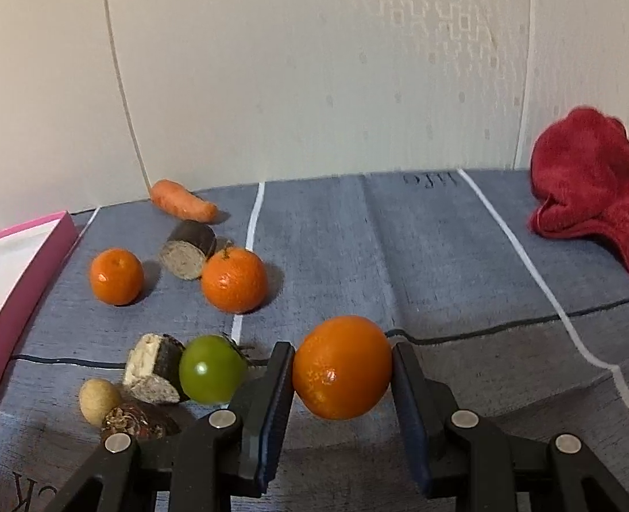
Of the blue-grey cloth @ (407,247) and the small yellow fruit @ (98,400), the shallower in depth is the small yellow fruit.
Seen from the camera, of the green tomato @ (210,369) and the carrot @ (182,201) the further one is the carrot.
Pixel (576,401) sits 12.1 cm from the camera.
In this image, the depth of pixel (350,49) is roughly 26.8 cm.
